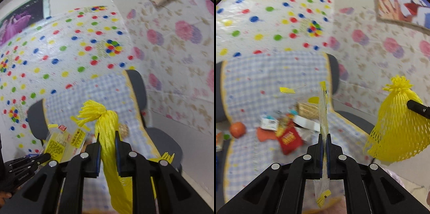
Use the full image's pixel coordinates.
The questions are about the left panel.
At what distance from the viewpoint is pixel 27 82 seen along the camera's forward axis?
607mm

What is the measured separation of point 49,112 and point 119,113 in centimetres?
45.1

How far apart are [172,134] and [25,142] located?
50.23 inches

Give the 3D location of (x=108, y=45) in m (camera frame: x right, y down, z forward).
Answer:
(0.015, -0.491, 0.696)

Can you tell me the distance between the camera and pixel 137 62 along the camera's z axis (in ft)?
2.532

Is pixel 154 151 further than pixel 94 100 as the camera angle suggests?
No

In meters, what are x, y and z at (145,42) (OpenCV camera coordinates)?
(0.276, -0.464, 0.586)

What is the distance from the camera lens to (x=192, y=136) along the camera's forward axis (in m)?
0.430

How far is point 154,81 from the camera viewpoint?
68.3 centimetres

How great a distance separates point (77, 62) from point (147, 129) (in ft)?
2.117

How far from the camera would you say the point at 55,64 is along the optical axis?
2.095 ft

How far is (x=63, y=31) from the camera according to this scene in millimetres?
593

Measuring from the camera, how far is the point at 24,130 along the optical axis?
664mm

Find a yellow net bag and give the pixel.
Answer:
(107, 132)

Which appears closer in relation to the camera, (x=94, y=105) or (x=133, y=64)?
(x=94, y=105)

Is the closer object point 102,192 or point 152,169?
point 152,169

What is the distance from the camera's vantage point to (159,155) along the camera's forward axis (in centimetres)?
30.3

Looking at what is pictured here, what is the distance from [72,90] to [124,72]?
1.083ft
